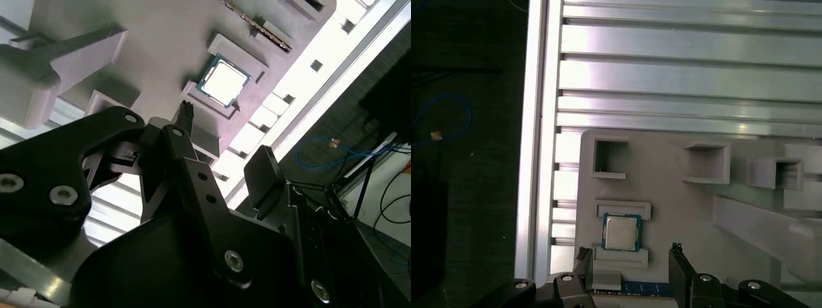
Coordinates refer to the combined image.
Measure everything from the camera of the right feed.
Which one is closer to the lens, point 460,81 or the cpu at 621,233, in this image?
Should be the cpu at 621,233.

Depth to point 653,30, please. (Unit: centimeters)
It's roughly 27.6 cm from the lens.

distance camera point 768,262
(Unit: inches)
Looks like 10.5 in.

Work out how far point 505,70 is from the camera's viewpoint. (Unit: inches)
I'd estimate 44.1 in.

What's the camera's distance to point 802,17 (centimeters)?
About 27.8 cm from the camera.

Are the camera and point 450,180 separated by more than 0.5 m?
Yes.

